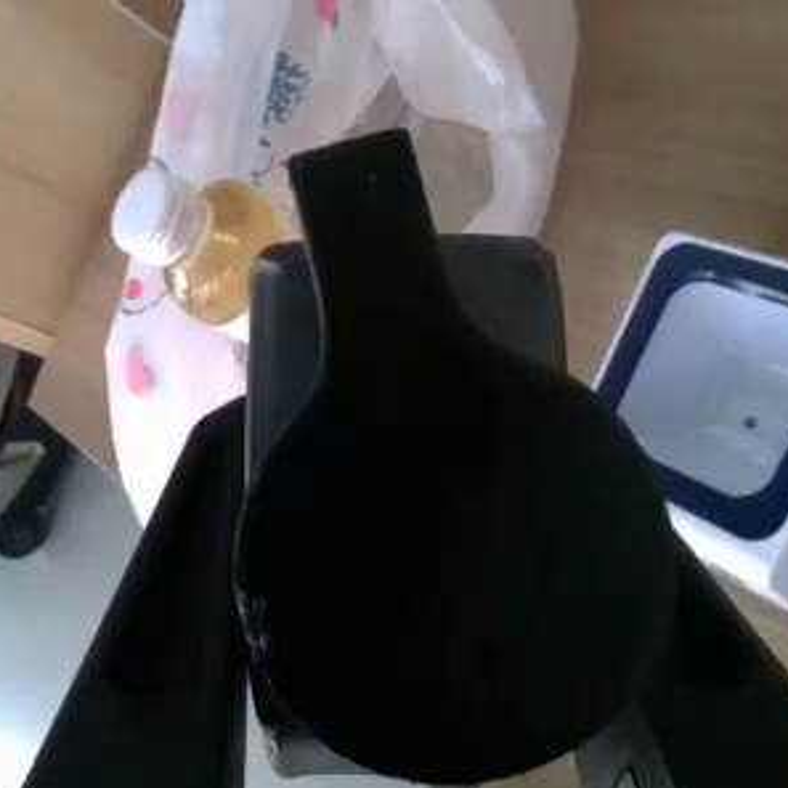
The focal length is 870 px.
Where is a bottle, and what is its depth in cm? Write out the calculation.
Location: (197, 229)
Opposite edges: (168, 281), (221, 180)
Size in the image = sqrt((221 - 168)^2 + (281 - 180)^2) = 114 px
Real size ≈ 5.1 cm
Distance = focal length * real size / size in the image = 870 * 5.1 / 114 = 38.9 cm
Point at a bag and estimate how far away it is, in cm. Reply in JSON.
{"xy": [298, 75], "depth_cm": 45.8}
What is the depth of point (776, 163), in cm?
37.0
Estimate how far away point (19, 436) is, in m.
1.855
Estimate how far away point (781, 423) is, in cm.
28.7
